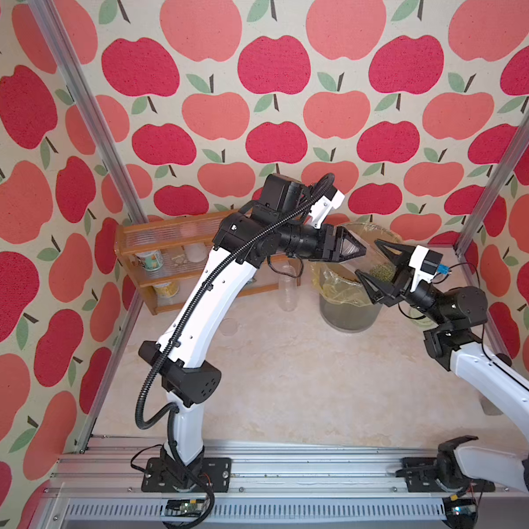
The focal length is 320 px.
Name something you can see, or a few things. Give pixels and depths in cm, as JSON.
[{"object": "metal mesh trash bin", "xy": [341, 317], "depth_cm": 100.0}, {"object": "green white cup", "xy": [153, 260], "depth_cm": 92.9}]
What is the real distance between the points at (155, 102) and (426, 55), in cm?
71.8
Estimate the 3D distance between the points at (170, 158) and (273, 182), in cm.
64.1
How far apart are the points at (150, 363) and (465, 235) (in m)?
1.16
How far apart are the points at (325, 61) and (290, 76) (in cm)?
9.5
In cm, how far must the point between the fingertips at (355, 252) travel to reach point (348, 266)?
3.1
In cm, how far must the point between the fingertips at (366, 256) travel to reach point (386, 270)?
5.9
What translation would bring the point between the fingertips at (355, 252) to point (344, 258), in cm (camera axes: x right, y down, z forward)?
-3.1, 1.7, -6.4
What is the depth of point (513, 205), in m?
0.98
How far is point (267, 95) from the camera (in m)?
0.87
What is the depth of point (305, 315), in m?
1.04
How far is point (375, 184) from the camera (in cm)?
108.8
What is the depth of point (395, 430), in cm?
82.1
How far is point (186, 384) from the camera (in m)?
0.46
